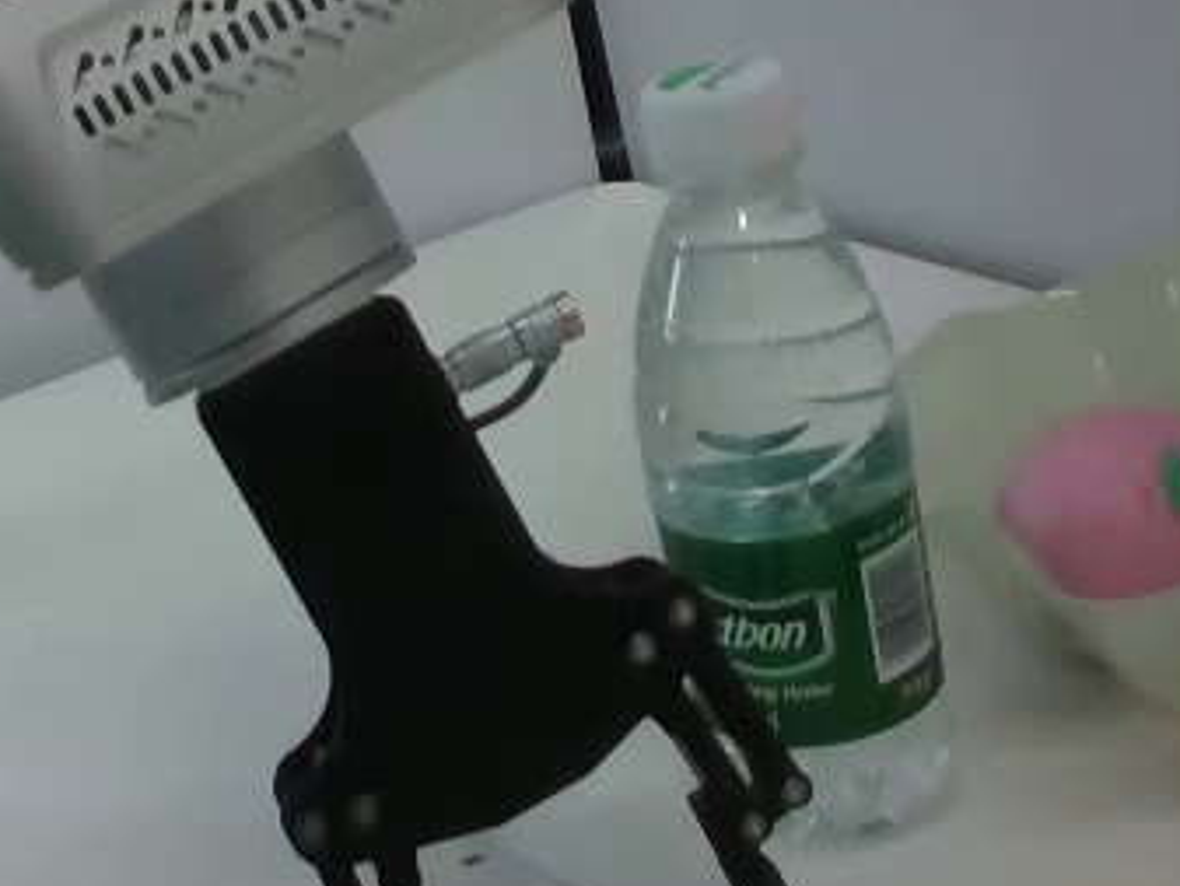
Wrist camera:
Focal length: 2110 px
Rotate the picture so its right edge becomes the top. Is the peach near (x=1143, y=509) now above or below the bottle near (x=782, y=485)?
above
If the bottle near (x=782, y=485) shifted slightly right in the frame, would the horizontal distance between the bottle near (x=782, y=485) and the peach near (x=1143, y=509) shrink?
yes
